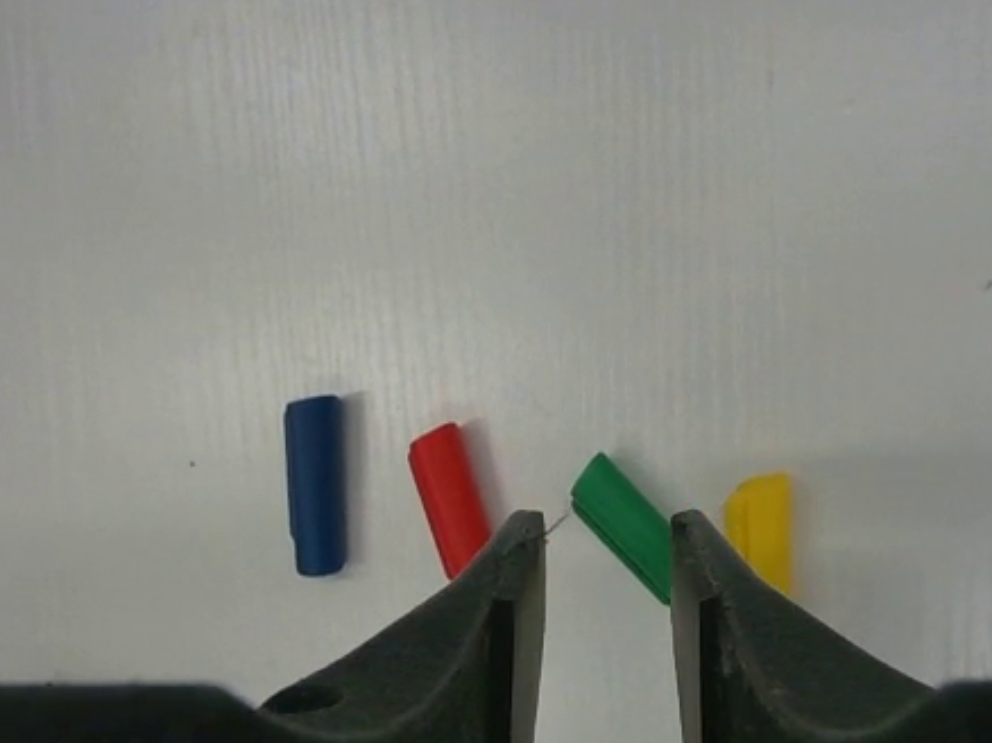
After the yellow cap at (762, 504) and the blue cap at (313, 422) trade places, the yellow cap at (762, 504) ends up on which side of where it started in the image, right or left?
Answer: left
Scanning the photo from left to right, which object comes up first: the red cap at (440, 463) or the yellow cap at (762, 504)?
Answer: the red cap
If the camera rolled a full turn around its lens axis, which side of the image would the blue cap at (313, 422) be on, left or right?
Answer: left
